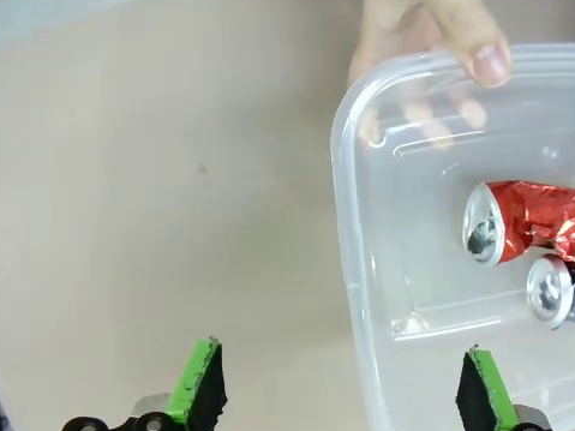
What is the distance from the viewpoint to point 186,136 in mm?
378

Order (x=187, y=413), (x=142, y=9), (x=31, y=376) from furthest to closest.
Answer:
(x=31, y=376)
(x=142, y=9)
(x=187, y=413)

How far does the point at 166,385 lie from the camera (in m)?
0.411

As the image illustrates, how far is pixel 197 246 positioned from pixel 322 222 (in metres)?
0.116

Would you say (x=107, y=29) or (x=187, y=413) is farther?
(x=107, y=29)

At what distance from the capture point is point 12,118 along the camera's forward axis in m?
0.374

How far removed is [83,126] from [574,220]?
405 mm

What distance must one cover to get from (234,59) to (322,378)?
0.314m

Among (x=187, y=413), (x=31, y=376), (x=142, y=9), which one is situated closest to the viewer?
(x=187, y=413)

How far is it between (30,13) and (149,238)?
49.36 inches

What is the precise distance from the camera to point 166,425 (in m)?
0.094

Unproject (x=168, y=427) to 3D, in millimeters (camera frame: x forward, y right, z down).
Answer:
(93, -29, 50)

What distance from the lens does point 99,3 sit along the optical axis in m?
1.148

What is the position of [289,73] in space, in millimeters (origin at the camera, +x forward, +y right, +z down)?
(372, 1, -125)

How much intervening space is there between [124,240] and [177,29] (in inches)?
7.90

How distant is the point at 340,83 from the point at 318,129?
0.046 m

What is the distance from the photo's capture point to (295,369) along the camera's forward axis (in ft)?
1.341

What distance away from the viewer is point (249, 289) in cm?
39.8

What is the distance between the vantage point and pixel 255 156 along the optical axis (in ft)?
1.251

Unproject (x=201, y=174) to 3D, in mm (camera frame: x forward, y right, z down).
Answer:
(383, -77, -37)

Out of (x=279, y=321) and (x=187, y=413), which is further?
(x=279, y=321)

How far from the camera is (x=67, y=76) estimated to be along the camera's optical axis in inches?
14.55
